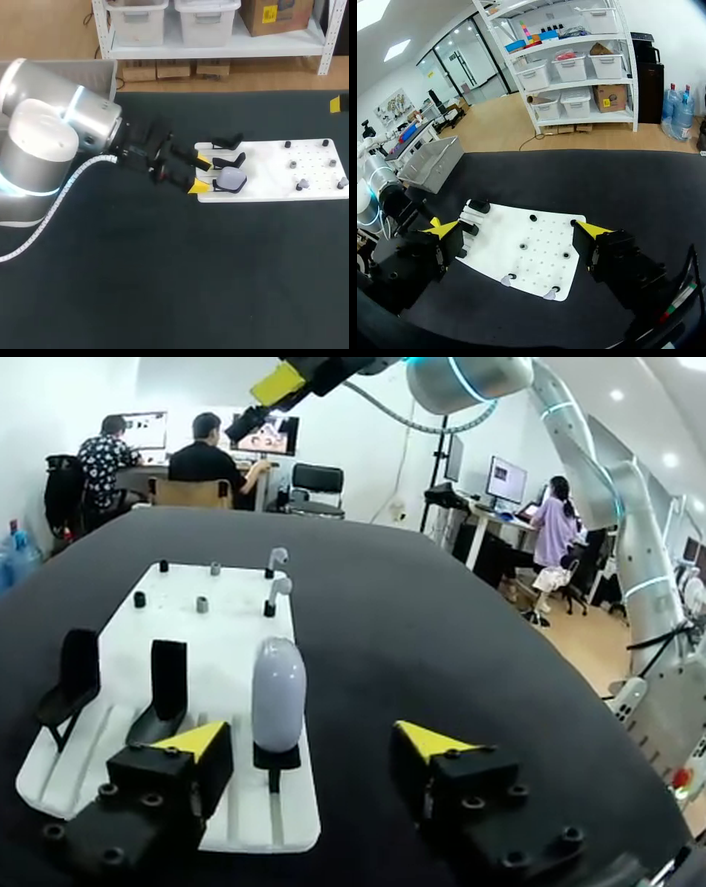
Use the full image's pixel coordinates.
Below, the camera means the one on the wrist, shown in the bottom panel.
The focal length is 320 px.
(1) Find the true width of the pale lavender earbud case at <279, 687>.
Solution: ~2.2 cm
